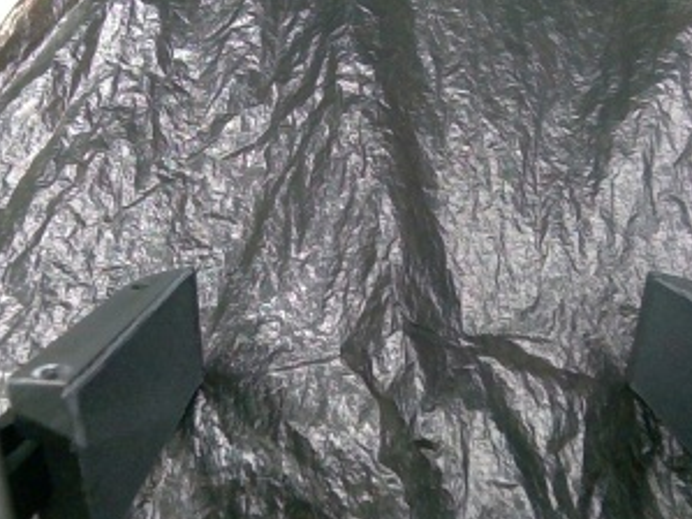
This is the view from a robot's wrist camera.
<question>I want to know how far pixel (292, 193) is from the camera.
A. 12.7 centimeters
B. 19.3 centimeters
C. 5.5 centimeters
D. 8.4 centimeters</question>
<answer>A</answer>
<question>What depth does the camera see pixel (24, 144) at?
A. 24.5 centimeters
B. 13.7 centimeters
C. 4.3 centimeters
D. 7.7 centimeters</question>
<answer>B</answer>
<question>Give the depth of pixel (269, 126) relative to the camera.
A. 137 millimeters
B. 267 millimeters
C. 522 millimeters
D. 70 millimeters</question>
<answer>A</answer>
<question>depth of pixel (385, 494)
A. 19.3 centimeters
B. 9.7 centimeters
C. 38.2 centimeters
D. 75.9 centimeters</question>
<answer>B</answer>
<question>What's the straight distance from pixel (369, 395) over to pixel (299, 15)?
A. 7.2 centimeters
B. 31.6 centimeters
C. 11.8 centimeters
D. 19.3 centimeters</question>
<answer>C</answer>
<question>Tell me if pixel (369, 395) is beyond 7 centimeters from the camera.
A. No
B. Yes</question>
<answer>B</answer>
